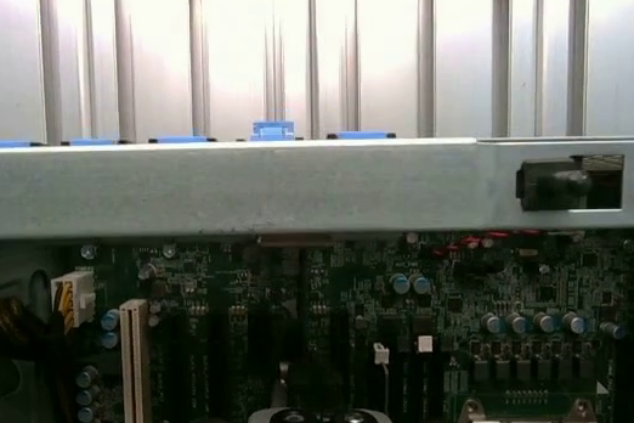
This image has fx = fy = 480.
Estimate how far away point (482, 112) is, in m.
0.249
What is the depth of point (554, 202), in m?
0.087
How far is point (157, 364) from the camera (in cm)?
24.4
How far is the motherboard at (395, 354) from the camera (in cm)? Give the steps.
Actual span ≈ 27.6 cm
Edge pixels: (74, 354), (616, 354)
Apparent span = 616 - 74 = 542 px
Distance = focal length × actual span / apparent span = 480 × 27.6 / 542 = 24.4 cm
